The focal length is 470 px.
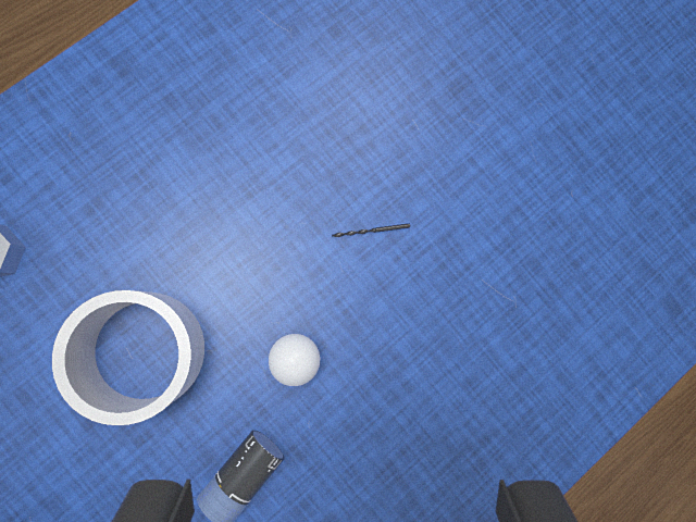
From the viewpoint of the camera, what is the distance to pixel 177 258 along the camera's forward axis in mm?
381

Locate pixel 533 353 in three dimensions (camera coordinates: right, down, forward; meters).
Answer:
(0.160, 0.080, 0.403)

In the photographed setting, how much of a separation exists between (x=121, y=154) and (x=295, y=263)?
16.8 centimetres

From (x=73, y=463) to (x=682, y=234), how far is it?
1.805 ft

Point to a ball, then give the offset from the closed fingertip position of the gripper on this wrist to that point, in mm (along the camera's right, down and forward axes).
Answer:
(294, 360), offset (-39, 18, 234)

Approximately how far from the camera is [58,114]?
1.252 feet

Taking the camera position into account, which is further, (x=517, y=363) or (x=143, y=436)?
(x=517, y=363)

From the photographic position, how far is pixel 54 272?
1.215 ft

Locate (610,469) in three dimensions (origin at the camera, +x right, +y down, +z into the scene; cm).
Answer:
(71.9, 57.0, 128.2)

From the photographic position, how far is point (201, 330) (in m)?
0.378

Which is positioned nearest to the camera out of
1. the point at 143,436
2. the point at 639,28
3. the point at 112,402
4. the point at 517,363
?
the point at 112,402

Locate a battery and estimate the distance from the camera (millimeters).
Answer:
[239, 477], 339 millimeters

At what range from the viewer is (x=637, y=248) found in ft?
1.383

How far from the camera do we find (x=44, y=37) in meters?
1.234

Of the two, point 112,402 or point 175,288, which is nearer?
point 112,402

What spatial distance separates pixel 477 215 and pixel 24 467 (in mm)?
413

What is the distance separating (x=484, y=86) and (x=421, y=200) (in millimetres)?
121

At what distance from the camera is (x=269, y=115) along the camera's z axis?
0.399 metres

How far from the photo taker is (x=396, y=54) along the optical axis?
415 millimetres
